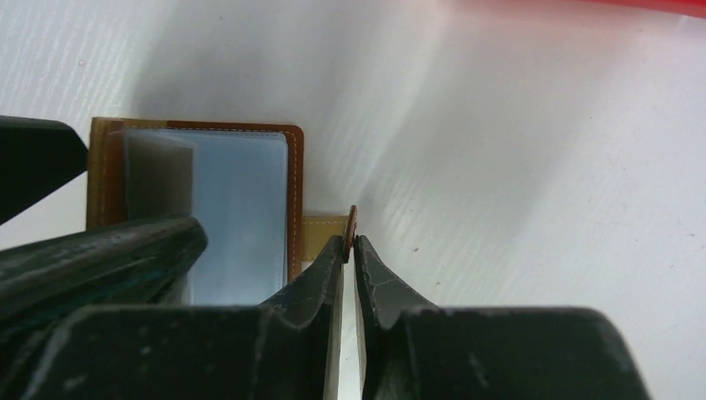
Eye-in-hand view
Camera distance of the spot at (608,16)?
15.4 cm

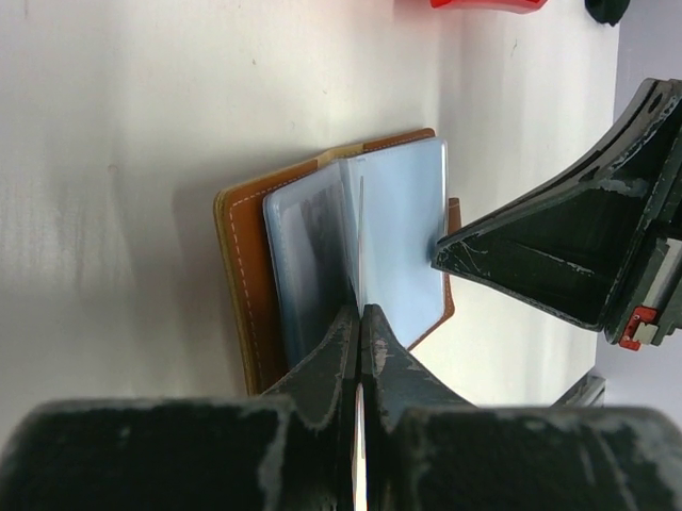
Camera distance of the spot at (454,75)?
25.8 cm

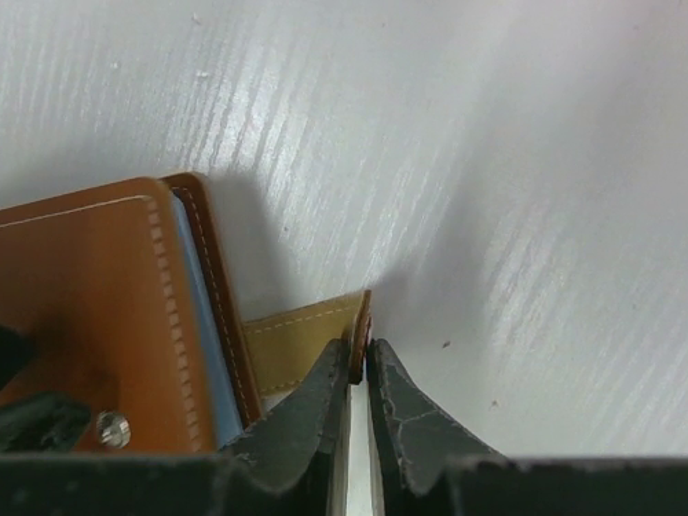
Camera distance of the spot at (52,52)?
15.1 cm

